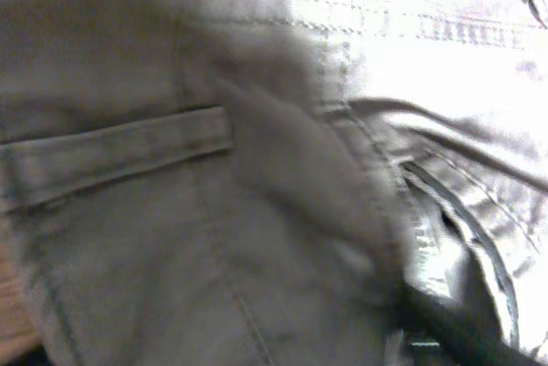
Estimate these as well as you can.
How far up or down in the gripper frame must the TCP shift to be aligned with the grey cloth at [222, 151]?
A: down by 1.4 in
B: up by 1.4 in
B: up by 1.4 in
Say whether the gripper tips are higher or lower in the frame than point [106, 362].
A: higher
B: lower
A: higher
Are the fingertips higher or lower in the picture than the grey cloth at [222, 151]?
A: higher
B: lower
B: lower
